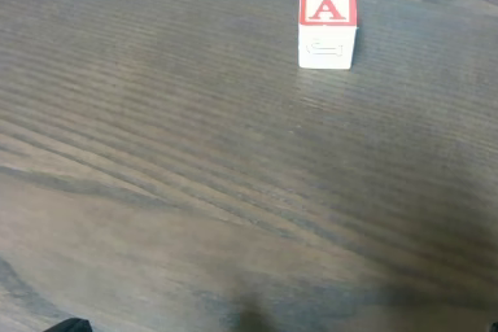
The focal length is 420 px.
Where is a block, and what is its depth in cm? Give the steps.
Location: (326, 4)
Opposite edges: (298, 29), (355, 29)
Span in pixels = 355 - 298 = 57 px
Actual span ≈ 2.9 cm
Distance from the camera = focal length · actual span / span in pixels = 420 · 2.9 / 57 = 21.4 cm
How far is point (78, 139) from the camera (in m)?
0.22
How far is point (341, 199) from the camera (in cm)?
20.3
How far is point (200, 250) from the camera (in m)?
0.19
